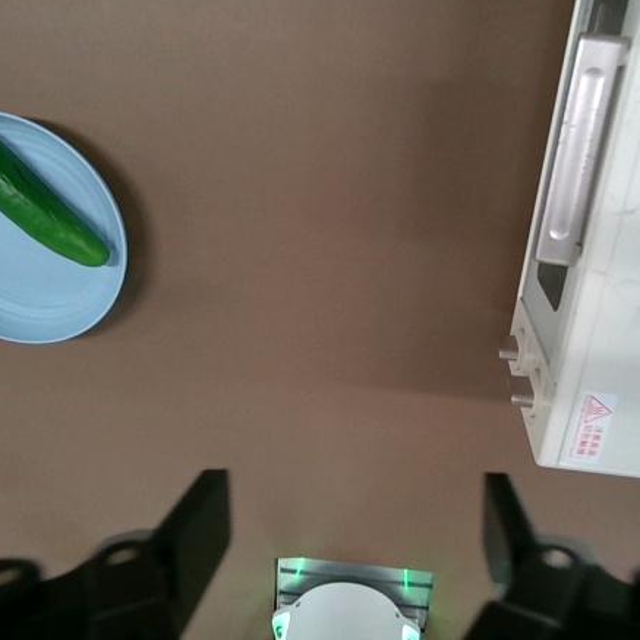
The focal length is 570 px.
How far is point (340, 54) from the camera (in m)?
0.487
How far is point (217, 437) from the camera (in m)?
0.633
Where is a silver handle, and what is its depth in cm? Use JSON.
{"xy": [601, 53], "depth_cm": 30.9}
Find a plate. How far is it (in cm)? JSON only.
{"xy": [5, 284], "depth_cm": 56.6}
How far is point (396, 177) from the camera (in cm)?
52.4
